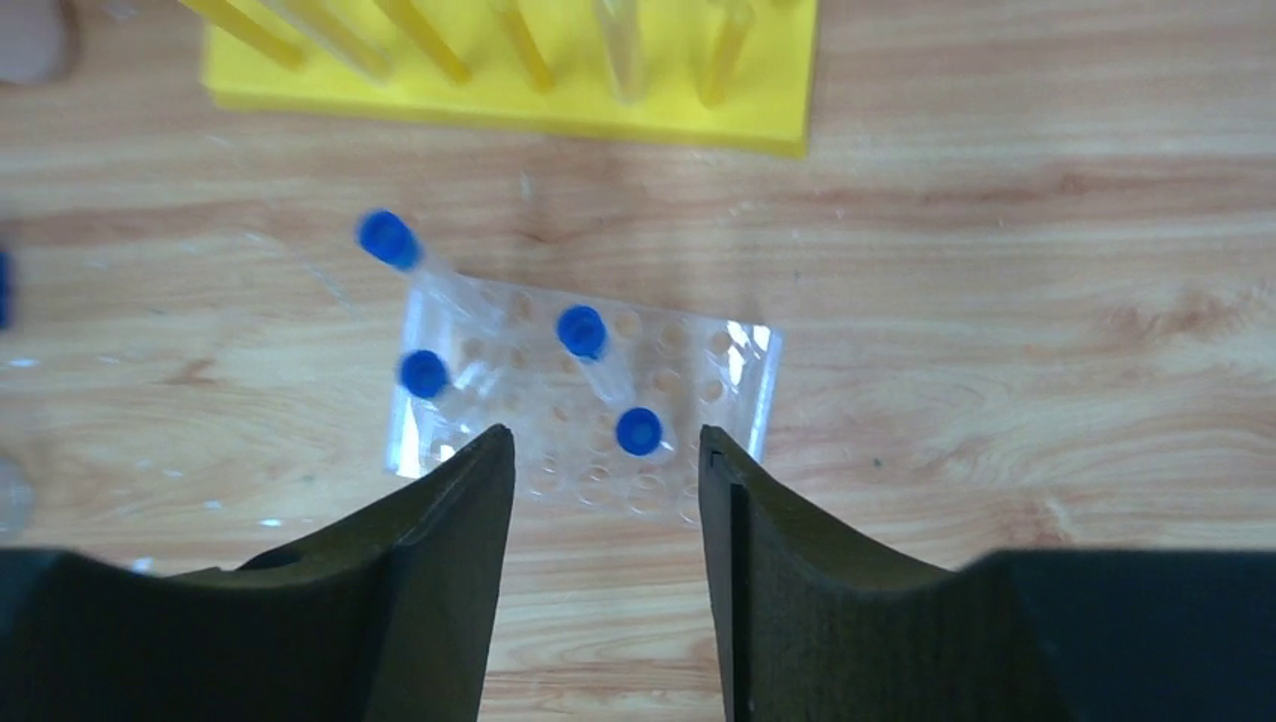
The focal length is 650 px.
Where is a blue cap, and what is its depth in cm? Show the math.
Pixel: (387, 239)
Opposite edges: (364, 217), (412, 265)
Size in pixels = √((412 − 364)² + (265 − 217)²) = 68 px
Physical size ≈ 1.8 cm
Depth = focal length × physical size / size in pixels = 650 × 1.8 / 68 = 17.2 cm
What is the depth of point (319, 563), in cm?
7.1
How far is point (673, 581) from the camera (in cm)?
26.6
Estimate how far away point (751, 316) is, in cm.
25.8
